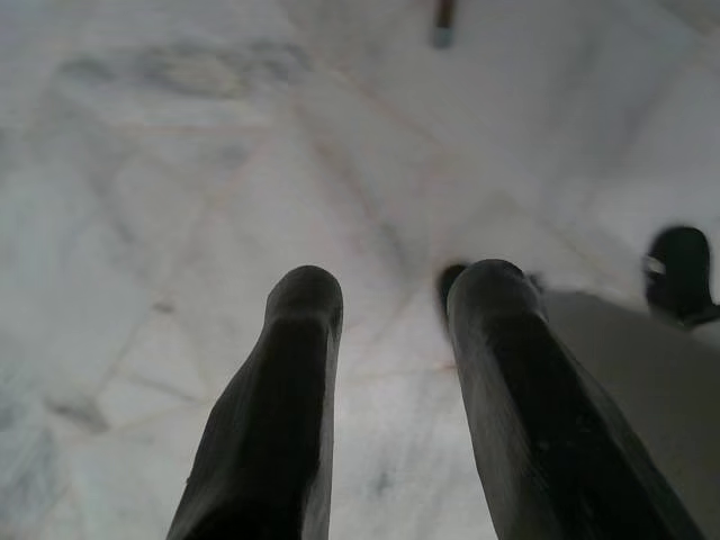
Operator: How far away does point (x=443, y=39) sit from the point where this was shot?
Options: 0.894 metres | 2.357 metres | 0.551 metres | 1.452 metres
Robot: 0.551 metres
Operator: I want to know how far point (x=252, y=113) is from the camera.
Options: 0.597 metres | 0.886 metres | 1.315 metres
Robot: 0.597 metres
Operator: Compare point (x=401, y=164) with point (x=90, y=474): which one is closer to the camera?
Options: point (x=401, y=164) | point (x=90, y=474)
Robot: point (x=401, y=164)
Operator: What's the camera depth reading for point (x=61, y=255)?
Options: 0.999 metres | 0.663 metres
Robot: 0.663 metres
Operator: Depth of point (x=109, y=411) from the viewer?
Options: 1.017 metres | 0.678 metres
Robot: 0.678 metres
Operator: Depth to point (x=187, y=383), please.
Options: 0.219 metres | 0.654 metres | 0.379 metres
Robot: 0.654 metres
